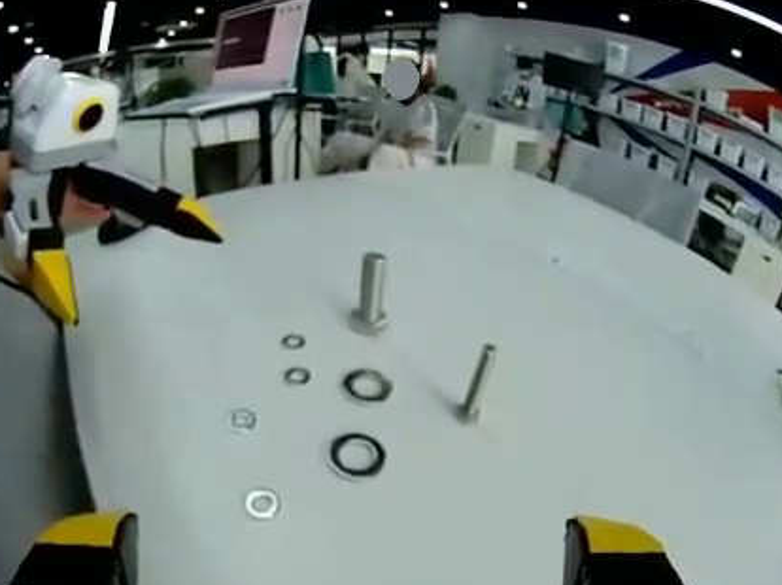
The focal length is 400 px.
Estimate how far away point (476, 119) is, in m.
2.69
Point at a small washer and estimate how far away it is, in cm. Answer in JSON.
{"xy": [369, 385], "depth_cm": 28.7}
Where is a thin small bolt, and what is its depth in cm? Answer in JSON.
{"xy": [369, 317], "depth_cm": 33.1}
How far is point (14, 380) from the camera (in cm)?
26.2
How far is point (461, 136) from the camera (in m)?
2.83
